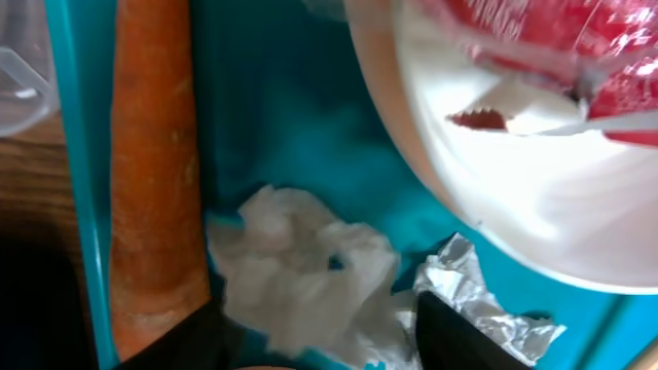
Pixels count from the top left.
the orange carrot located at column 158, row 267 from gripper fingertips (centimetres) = 4.7
